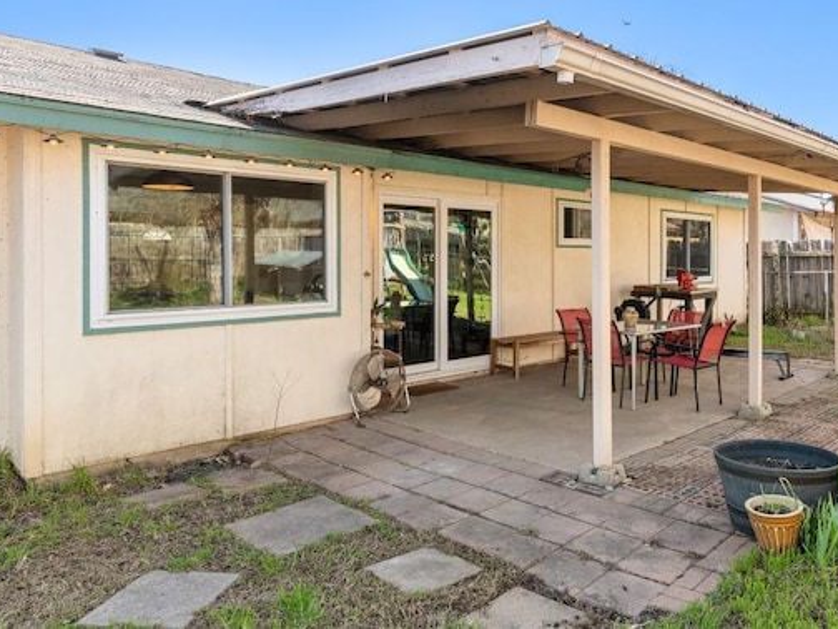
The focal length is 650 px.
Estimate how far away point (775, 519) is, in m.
3.071
